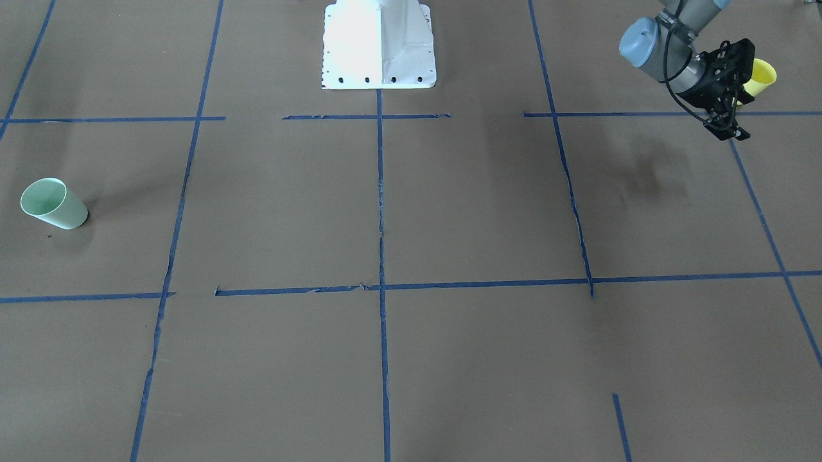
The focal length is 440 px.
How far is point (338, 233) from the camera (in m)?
0.876
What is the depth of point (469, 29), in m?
1.121
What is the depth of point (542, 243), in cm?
88.6
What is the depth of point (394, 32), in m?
0.983
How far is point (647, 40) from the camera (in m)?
0.782
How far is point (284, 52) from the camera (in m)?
1.064
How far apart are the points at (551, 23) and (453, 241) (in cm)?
67.4
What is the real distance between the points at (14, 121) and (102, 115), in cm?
17.5
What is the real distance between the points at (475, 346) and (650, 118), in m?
0.683
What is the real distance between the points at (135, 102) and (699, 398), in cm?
127.7
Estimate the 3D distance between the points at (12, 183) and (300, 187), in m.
0.571
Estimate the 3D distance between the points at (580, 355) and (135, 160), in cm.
96.7
